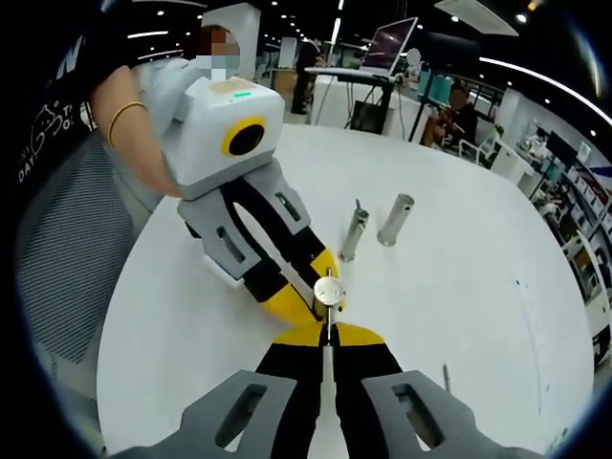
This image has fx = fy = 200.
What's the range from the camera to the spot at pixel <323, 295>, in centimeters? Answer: 12.1 cm
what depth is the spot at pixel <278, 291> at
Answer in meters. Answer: 0.122 m
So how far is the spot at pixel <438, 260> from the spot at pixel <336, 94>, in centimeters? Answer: 193.0 cm
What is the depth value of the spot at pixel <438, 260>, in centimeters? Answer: 22.8 cm
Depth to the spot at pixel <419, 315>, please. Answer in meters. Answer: 0.176 m
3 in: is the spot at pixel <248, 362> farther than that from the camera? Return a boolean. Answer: true
